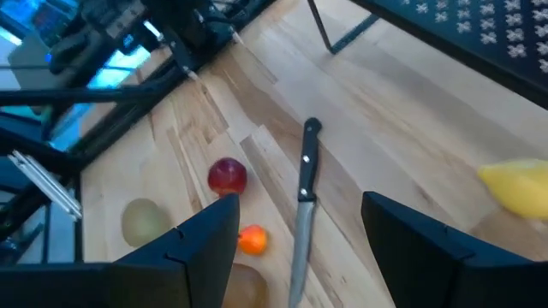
tool tip to the knife at (x=301, y=205), distance please
Use centimeters. Answer in JSON.
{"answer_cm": 19.9}
